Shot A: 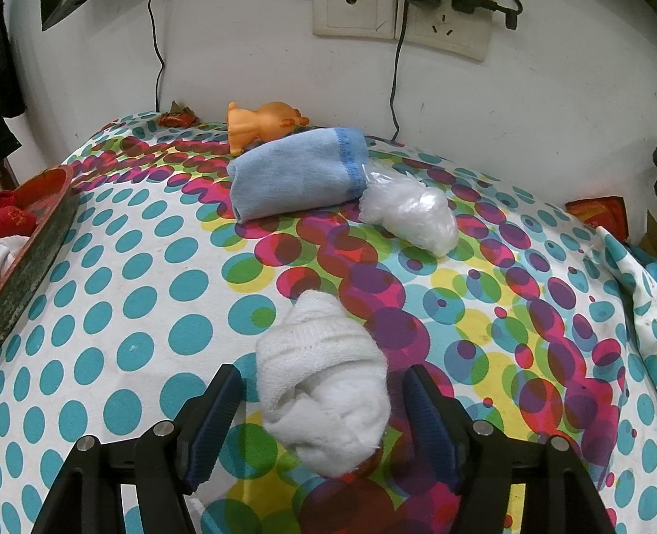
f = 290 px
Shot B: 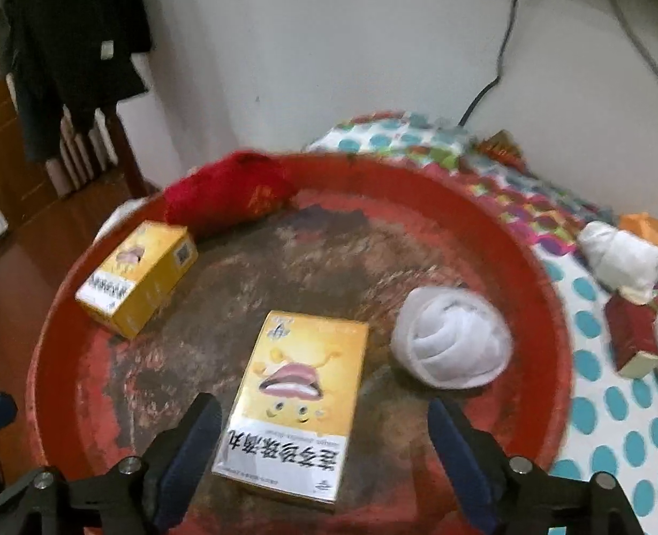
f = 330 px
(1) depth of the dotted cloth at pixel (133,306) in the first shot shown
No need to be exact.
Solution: 14 centimetres
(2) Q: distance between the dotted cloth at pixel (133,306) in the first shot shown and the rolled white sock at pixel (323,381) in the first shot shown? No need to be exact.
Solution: 13 centimetres
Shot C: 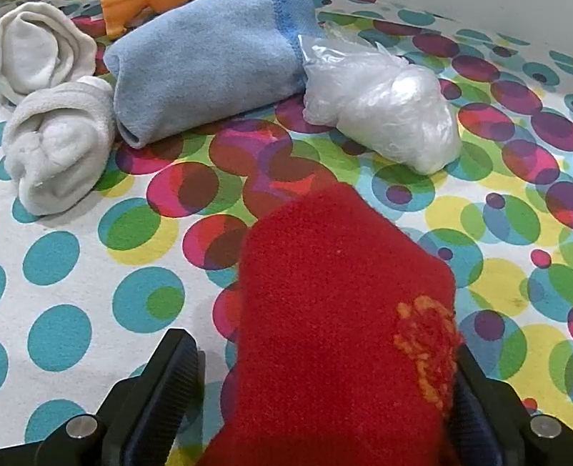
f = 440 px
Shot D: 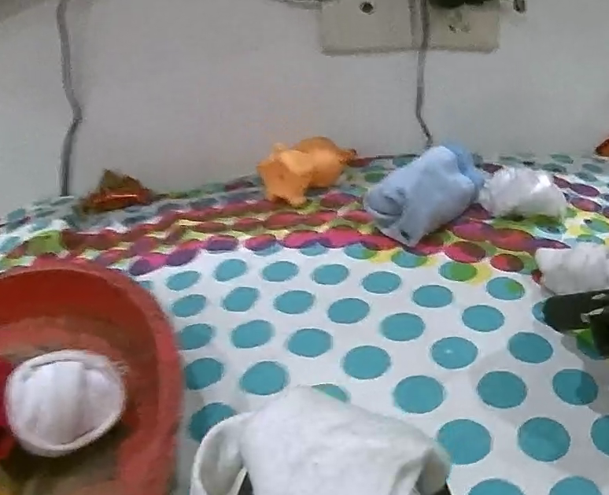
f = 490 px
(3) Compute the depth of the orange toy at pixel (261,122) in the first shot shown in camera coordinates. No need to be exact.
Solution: 25 centimetres
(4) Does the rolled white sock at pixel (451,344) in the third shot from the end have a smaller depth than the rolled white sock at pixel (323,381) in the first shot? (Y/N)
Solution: N
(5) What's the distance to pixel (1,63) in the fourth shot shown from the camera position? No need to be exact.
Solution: 42 centimetres
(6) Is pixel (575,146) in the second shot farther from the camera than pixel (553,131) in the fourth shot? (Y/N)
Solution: N
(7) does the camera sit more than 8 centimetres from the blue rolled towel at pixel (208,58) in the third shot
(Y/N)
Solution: Y
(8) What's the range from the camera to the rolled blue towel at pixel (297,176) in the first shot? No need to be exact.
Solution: 18 centimetres
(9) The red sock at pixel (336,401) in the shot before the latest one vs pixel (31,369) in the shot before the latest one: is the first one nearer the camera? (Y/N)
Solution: Y
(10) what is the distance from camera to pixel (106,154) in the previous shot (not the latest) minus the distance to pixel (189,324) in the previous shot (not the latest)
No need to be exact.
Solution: 3 centimetres
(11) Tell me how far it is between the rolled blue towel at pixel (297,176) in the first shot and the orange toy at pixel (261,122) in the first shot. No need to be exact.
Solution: 12 centimetres
